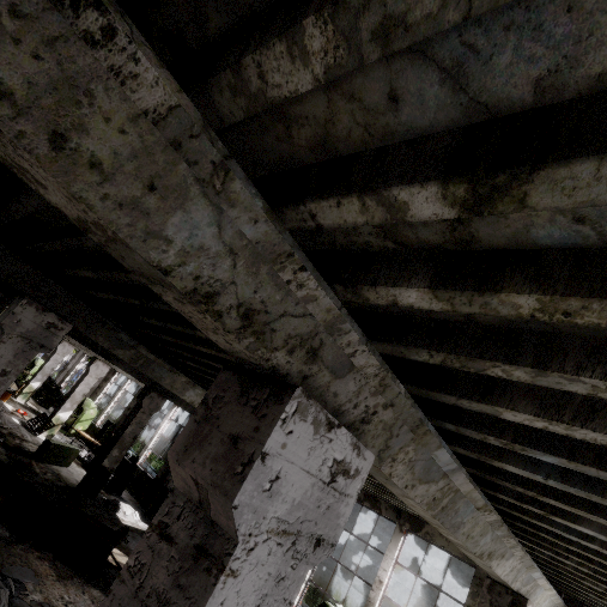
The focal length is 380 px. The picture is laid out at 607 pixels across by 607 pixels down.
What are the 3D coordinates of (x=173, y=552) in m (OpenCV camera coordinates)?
(-0.57, 1.08, 1.61)

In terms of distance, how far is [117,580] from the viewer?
1.67m

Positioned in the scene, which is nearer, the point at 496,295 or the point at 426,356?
the point at 496,295

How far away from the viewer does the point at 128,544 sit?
10.6 m

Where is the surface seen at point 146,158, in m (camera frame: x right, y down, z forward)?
(-0.48, -0.44, 1.16)

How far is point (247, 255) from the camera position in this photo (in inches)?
57.0

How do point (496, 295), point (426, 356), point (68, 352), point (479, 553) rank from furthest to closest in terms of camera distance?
point (68, 352), point (479, 553), point (426, 356), point (496, 295)

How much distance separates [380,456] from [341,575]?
20797 mm

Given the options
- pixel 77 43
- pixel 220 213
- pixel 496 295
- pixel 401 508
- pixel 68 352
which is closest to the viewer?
pixel 77 43

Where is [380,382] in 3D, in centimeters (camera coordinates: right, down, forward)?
(41, 43, 209)

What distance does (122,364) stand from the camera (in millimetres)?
12860

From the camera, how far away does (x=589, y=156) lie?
910 mm

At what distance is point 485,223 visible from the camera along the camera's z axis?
142cm

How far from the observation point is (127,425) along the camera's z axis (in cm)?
1315

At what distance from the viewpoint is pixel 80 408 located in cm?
2023

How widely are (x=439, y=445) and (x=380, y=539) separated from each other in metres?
19.9

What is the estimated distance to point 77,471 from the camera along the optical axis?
1441 cm

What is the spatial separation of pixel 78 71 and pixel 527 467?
11.2ft

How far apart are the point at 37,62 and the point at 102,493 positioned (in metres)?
16.2

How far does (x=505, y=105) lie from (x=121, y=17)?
103 centimetres

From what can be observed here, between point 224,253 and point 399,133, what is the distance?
72 cm

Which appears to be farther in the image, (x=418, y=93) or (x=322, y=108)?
(x=322, y=108)
